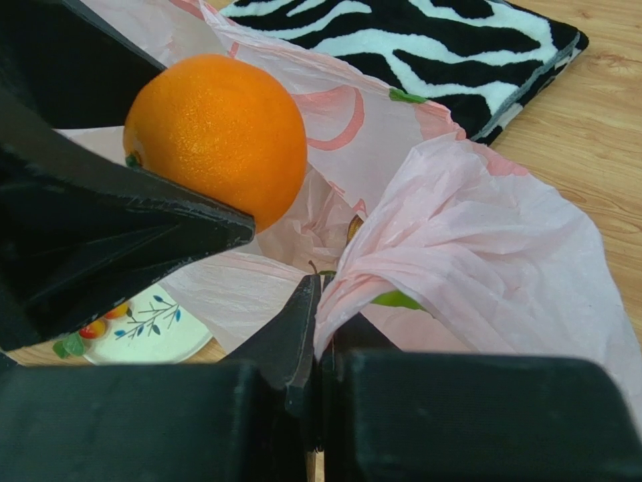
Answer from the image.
Query: How much farther away does pixel (103, 308) sit than pixel (113, 392) (cm)?
Result: Approximately 10.9 cm.
Query: need distance pixel (27, 228) to pixel (427, 456)
Report lengths in cm.
Result: Around 11.7 cm, point to point.
Query: Does pixel (163, 335) or pixel (27, 228) sit farther from the camera?
Result: Pixel (163, 335) lies farther out.
Query: How far is pixel (103, 308) away from pixel (175, 410) (cm)?
Result: Approximately 12.6 cm.
